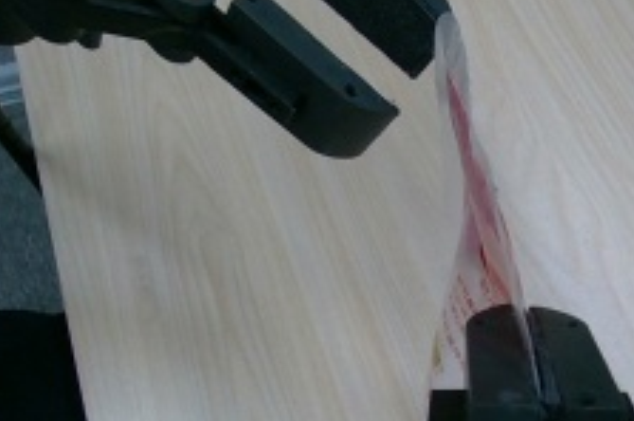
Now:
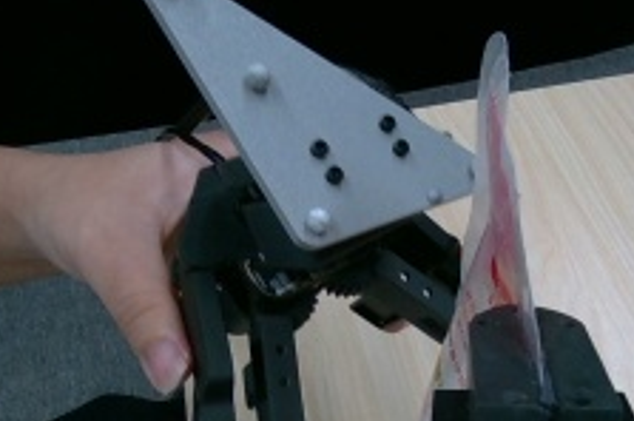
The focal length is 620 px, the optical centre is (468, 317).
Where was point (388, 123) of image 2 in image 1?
moved
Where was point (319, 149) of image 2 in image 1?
moved
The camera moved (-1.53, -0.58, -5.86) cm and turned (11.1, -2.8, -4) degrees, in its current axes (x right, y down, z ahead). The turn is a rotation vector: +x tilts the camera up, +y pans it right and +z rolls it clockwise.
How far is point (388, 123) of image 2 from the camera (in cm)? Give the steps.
Match in image 1: it moved, so can't triangulate
Depth by eye ≈ 17.4 cm
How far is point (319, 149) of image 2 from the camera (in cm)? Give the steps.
Match in image 1: it moved, so can't triangulate
Depth by eye ≈ 16.1 cm
